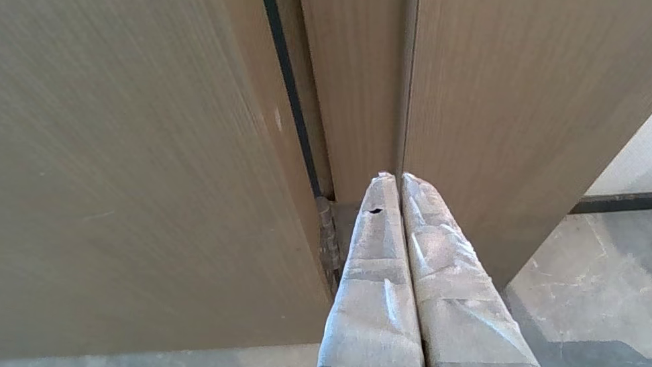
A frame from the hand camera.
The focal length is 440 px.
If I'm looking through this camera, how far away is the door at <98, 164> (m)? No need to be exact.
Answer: 0.24 meters
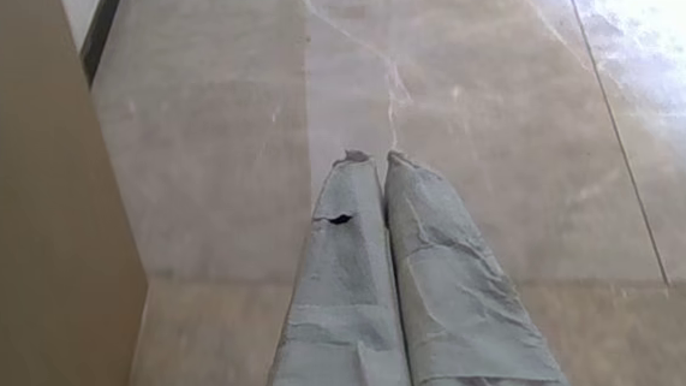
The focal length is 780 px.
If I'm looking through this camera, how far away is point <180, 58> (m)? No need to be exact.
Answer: 1.21 meters
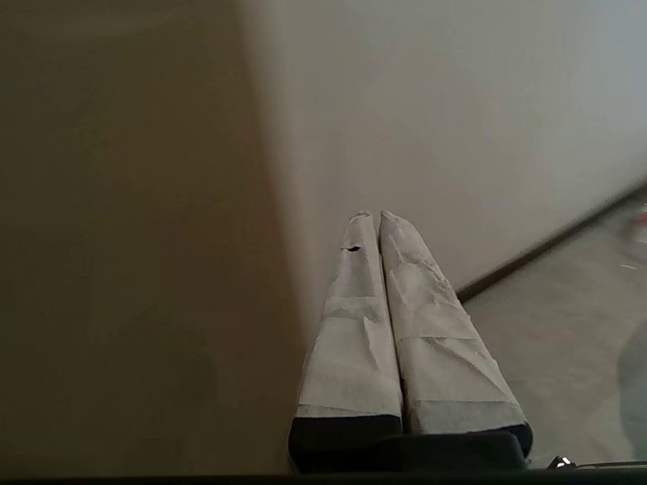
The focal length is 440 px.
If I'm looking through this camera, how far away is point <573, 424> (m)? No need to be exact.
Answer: 0.69 meters
